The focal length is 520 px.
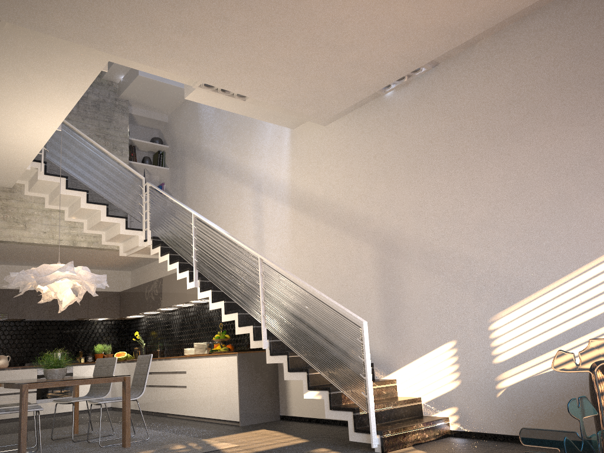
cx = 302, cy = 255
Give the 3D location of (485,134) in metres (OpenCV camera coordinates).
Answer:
(1.65, -1.09, 4.70)

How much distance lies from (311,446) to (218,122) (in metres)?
5.63

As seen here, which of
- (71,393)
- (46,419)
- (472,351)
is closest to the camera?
(472,351)

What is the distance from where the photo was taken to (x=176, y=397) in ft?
25.2

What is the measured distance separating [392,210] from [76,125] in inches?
235

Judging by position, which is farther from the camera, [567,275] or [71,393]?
[71,393]

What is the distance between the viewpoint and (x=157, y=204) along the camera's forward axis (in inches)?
309

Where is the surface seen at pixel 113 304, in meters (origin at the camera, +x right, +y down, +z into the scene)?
(-3.71, 0.97, 10.28)

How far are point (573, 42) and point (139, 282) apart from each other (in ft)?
28.7

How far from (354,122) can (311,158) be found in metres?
0.81

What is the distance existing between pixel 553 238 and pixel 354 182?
2.38 metres

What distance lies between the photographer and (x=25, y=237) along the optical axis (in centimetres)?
792

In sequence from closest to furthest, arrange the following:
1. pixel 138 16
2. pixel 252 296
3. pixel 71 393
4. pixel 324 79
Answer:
1. pixel 138 16
2. pixel 324 79
3. pixel 252 296
4. pixel 71 393

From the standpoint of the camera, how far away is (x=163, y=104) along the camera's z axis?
31.5ft

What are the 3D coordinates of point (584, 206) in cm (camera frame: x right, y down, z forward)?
(216, -37, 399)

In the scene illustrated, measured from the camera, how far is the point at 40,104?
5467 mm

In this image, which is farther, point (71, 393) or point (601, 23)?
point (71, 393)

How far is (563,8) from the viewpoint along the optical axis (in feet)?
13.9

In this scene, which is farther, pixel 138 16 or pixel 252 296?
pixel 252 296

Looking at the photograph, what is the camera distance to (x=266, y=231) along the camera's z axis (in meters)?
7.25

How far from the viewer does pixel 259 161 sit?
7494mm

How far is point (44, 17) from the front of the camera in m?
3.92

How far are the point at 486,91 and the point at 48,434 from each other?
646 centimetres
